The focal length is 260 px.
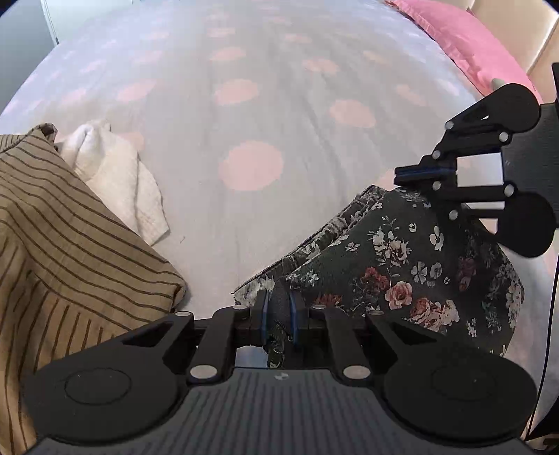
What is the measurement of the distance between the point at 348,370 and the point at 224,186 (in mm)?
213

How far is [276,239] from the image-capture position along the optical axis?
0.223 meters

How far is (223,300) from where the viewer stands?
19.4 cm

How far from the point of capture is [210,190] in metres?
0.239

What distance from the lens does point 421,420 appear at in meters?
0.038

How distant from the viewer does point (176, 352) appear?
2.81 inches

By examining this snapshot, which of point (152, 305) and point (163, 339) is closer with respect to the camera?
point (163, 339)

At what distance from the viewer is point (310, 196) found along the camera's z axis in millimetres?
248

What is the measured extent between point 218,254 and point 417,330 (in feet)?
0.554

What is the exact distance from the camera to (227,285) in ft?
0.660

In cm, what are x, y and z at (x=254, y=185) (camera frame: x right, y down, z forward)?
(-2.5, -4.6, 24.8)

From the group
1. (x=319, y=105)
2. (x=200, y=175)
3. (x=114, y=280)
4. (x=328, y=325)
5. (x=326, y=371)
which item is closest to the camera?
(x=326, y=371)

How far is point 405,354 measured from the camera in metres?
0.062

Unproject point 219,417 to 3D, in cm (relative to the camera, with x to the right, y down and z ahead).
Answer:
(-1.3, 3.9, 4.4)

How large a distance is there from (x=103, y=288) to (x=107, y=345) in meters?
0.107

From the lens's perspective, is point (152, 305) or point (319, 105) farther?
point (319, 105)

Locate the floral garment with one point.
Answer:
(412, 280)

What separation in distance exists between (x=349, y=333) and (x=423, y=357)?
0.027 m
